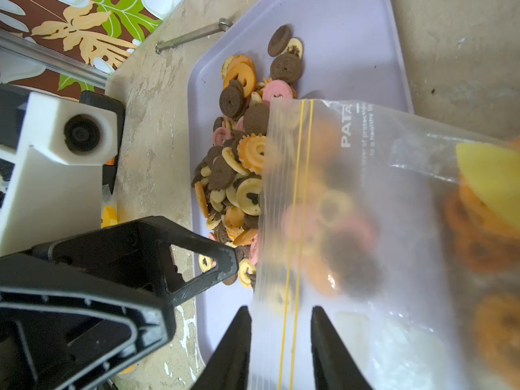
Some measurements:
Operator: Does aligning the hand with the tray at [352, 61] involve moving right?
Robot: yes
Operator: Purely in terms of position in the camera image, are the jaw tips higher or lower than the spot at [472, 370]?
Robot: The jaw tips are higher in the camera image.
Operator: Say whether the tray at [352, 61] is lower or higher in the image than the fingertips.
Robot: The tray at [352, 61] is higher in the image.
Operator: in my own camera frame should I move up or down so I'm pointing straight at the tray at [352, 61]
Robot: Up, in the image.
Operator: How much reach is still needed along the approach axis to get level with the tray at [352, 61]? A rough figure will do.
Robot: That'd be 0.15 m.
